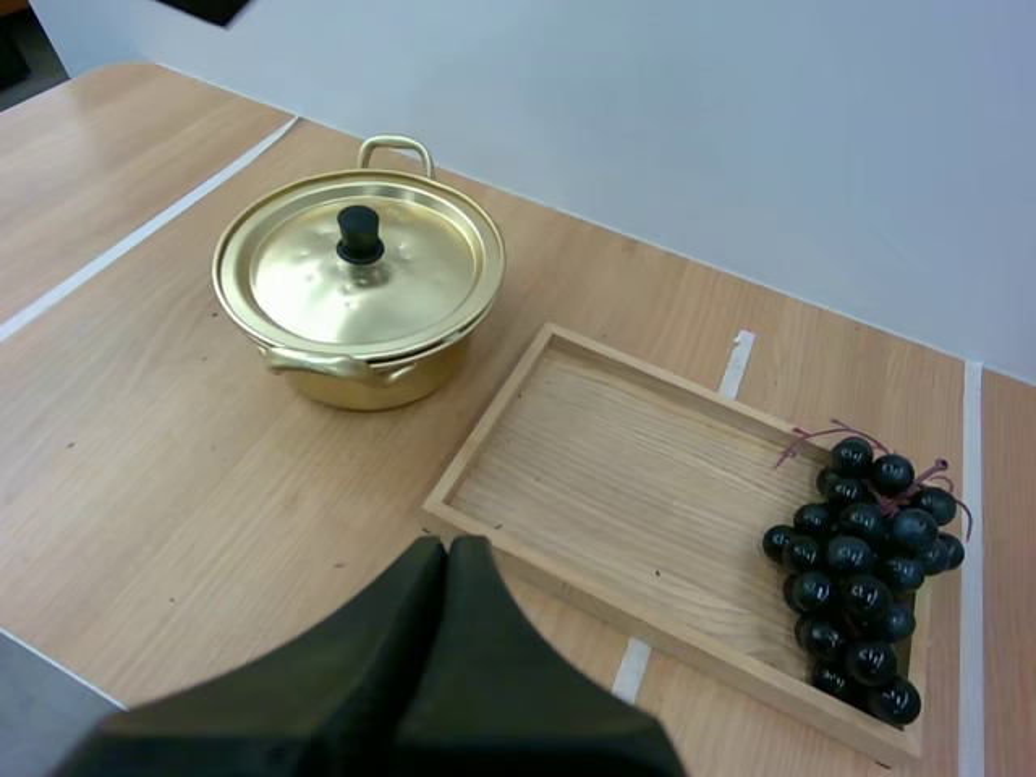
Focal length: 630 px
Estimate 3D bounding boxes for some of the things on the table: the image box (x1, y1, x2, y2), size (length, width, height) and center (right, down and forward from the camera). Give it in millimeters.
gold pot: [214, 136, 505, 411]; [166, 165, 101]; [-95, -64, 398] mm

